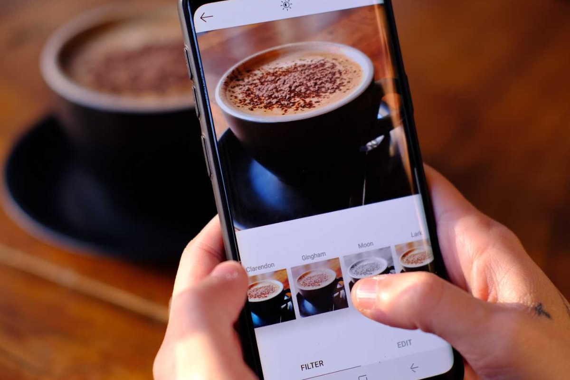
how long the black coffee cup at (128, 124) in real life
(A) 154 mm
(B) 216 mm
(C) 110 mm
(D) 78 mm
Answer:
(C) 110 mm
